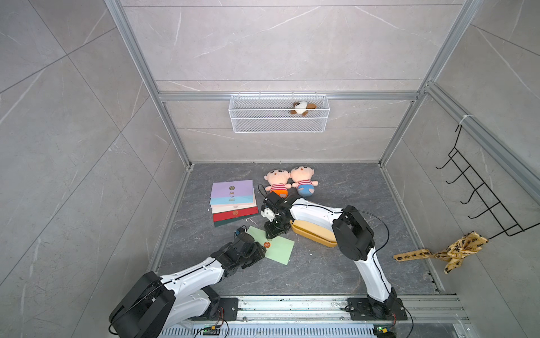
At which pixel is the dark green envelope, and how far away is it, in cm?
(221, 222), 98.2 cm
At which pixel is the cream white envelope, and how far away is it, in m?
(217, 208), 1.020 m
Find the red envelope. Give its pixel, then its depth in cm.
(216, 217), 99.5 cm
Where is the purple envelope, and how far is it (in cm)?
(235, 188), 111.1 cm
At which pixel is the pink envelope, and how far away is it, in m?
(233, 204), 1.035 m
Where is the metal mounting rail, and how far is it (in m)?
(270, 312), 0.750 m
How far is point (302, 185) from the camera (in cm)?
104.1
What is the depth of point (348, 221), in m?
0.597
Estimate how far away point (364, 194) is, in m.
1.082
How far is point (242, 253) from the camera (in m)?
0.688
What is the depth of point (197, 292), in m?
0.624
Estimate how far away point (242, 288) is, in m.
0.802
